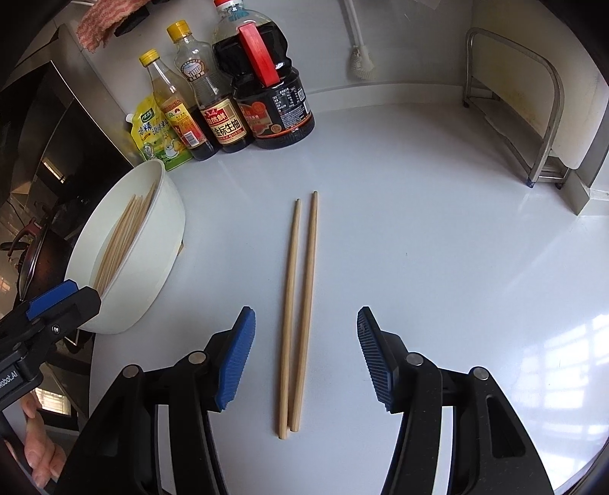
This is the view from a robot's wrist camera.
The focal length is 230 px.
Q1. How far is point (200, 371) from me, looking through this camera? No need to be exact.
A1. Seen from the camera, point (200, 371) lies at a depth of 7 cm.

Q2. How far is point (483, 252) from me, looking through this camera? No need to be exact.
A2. Seen from the camera, point (483, 252) lies at a depth of 17 cm.

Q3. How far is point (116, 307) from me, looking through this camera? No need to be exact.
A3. Seen from the camera, point (116, 307) lies at a depth of 19 cm.

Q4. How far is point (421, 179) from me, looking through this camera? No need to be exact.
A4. Seen from the camera, point (421, 179) lies at a depth of 23 cm.

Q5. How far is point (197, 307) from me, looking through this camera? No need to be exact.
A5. Seen from the camera, point (197, 307) lies at a depth of 23 cm.

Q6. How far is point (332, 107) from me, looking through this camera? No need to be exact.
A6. Seen from the camera, point (332, 107) lies at a depth of 35 cm.

